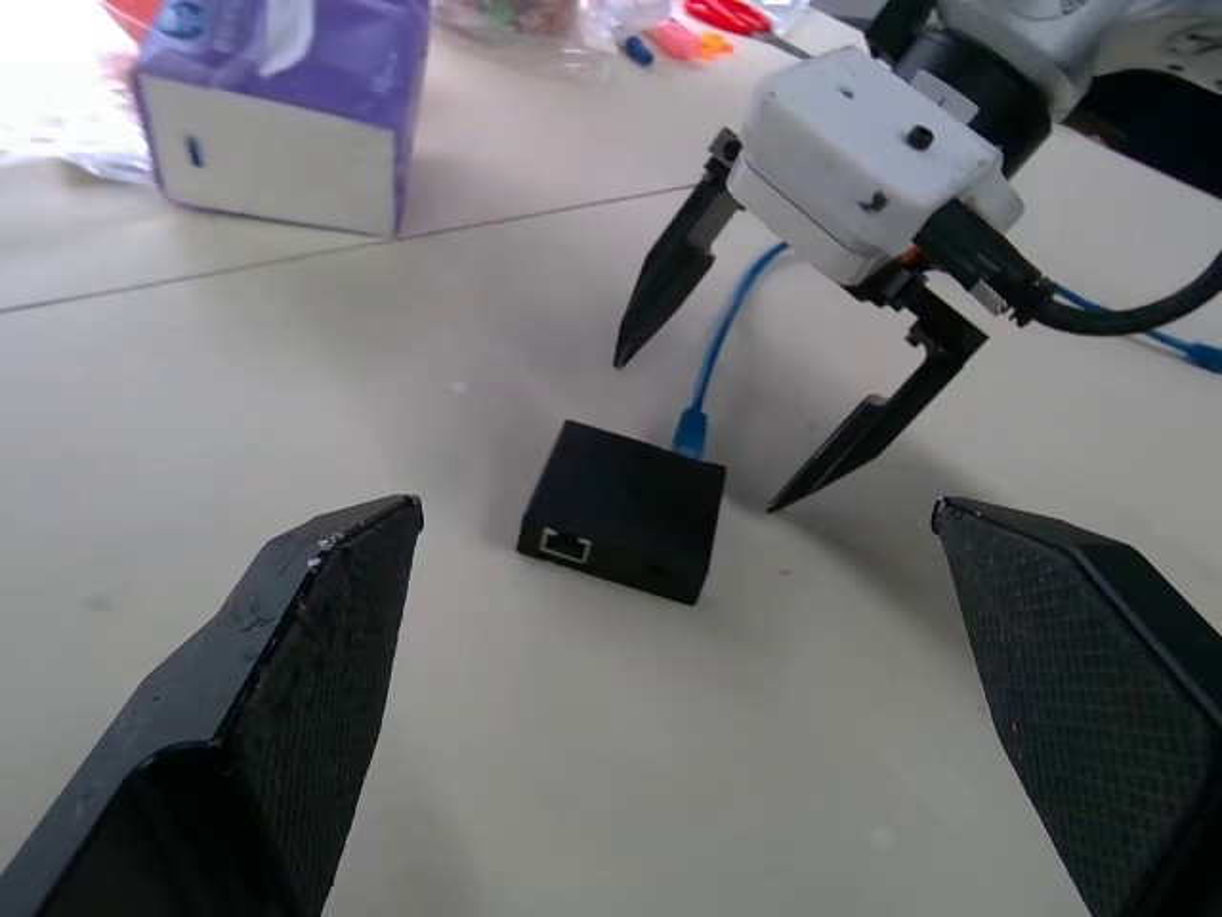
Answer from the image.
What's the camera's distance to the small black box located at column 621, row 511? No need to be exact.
Roughly 23 cm.
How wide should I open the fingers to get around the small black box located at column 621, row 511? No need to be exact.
Roughly 5 cm.
